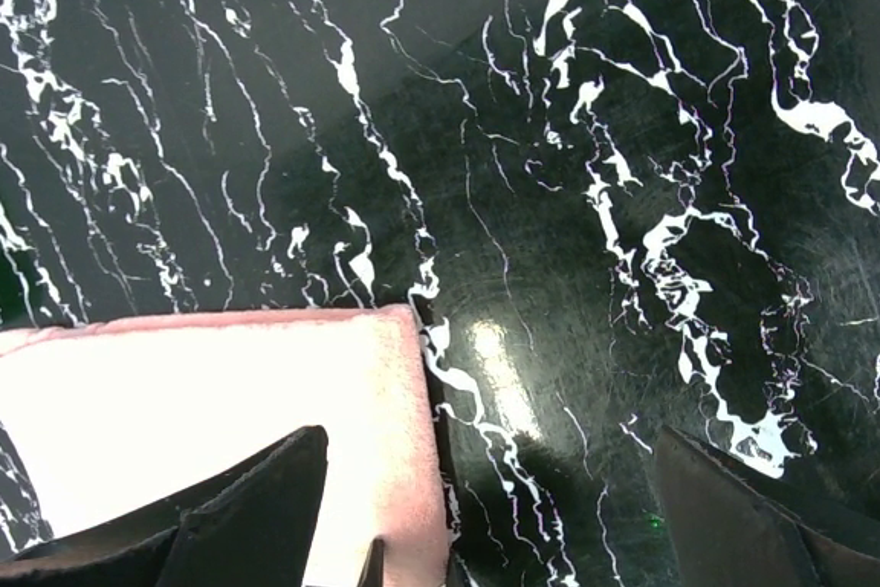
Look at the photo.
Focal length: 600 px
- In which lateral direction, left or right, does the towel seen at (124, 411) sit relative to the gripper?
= left
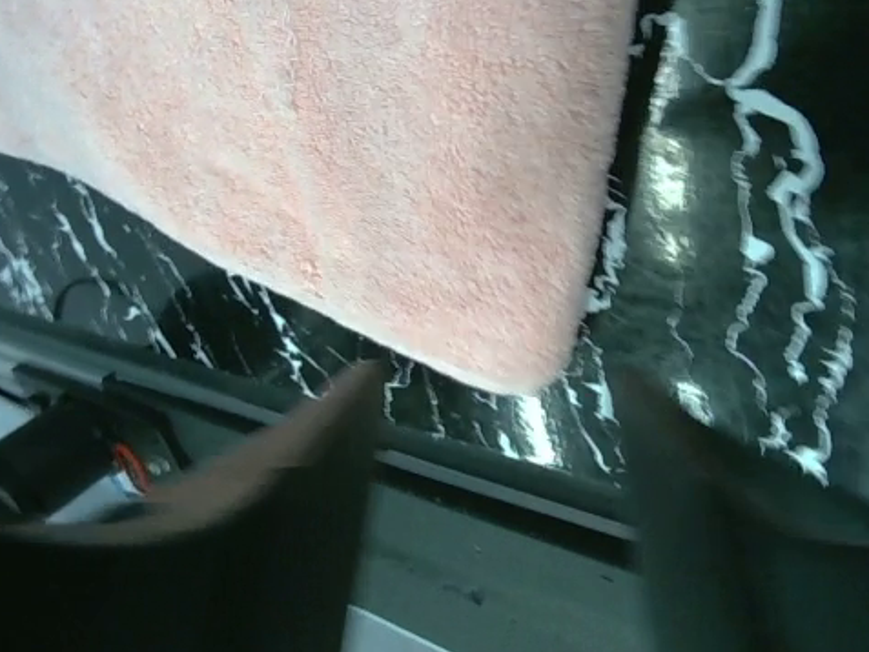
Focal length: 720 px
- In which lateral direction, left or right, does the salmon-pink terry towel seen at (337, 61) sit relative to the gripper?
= left
